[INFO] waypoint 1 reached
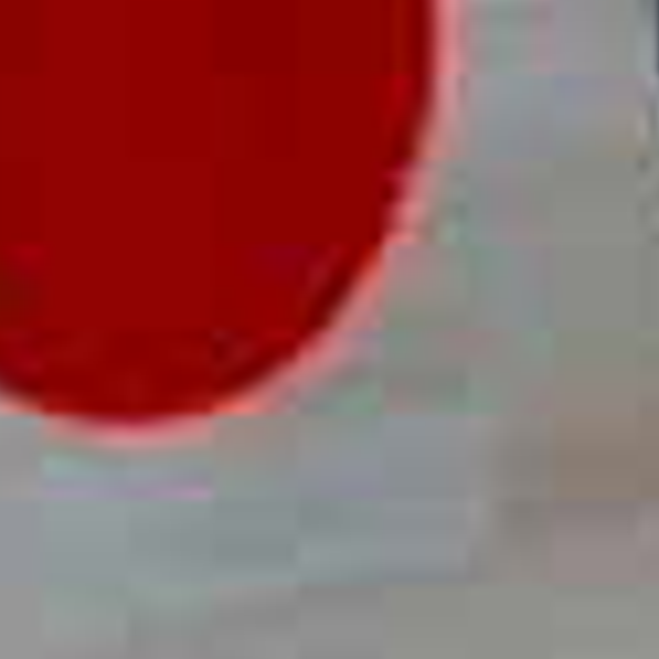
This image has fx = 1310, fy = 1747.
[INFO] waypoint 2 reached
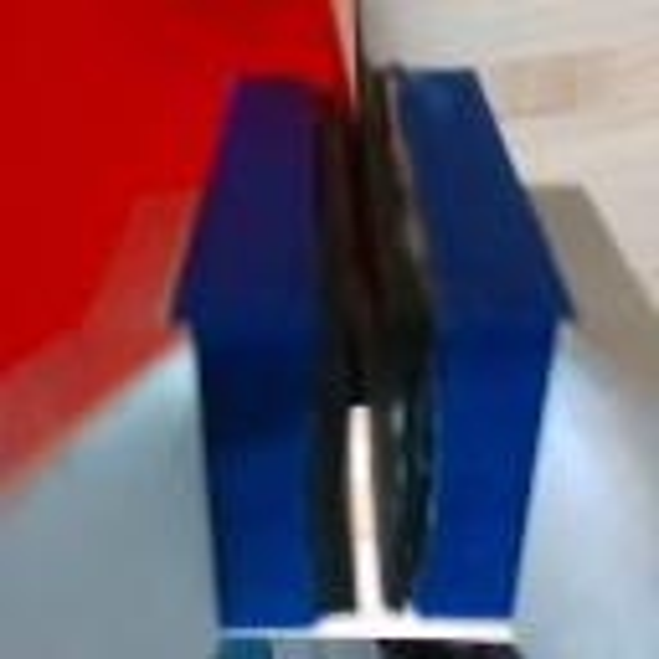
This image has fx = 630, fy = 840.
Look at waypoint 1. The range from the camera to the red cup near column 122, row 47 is 210 millimeters.
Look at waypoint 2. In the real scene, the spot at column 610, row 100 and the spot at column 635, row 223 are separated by 89 millimeters, point to point.
